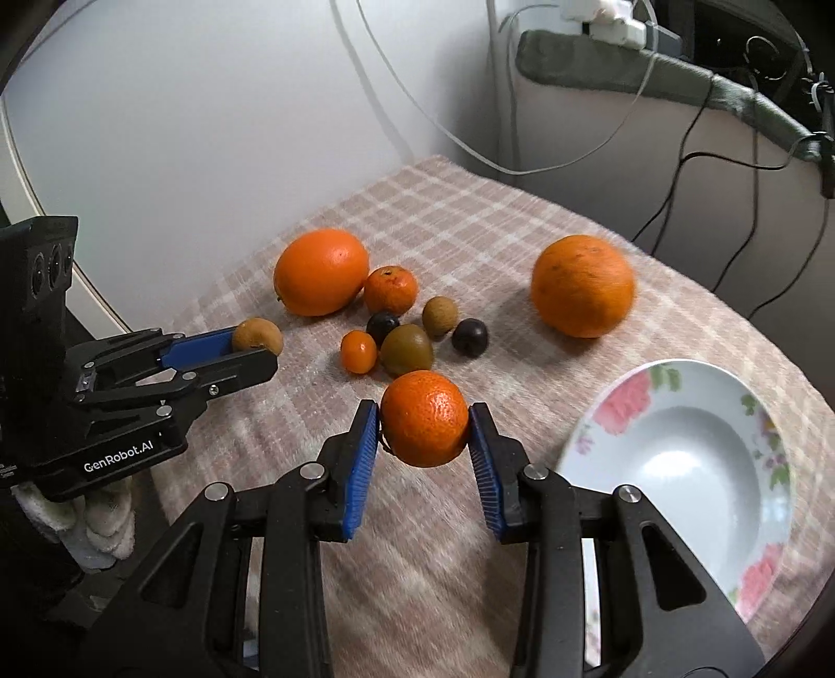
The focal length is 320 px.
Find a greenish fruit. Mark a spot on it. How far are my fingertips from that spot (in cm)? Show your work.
Where the fingertips would meet: pixel (422, 418), depth ~ 12.9 cm
Greenish fruit: pixel (407, 350), depth ~ 18.7 cm
Forward = object depth - fingertip depth = 18.7 - 12.9 = 5.8 cm
Right of the fingertips ~ -0.8 cm
Down from the fingertips ~ -2.4 cm
Straight-line distance = sqrt(forward**2 + right**2 + down**2) = sqrt(5.8**2 + (-0.8)**2 + (-2.4)**2) = 6.3 cm
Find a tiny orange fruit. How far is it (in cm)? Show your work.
Pixel: (358, 352)
Opposite edges: (354, 374), (362, 330)
Apparent size = sqrt((362 - 354)**2 + (374 - 330)**2) = 45 px
Actual size ~ 2.8 cm
Distance = focal length * actual size / apparent size = 320 * 2.8 / 45 = 19.9 cm
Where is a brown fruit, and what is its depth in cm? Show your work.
Pixel: (440, 315)
Opposite edges: (428, 301), (450, 330)
Apparent size = sqrt((450 - 428)**2 + (330 - 301)**2) = 36 px
Actual size ~ 2.5 cm
Distance = focal length * actual size / apparent size = 320 * 2.5 / 36 = 22.2 cm
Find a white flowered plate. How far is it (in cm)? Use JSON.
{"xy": [672, 464], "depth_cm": 12.8}
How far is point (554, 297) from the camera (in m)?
0.179
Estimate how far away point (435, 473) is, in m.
0.158
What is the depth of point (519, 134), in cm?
43.1
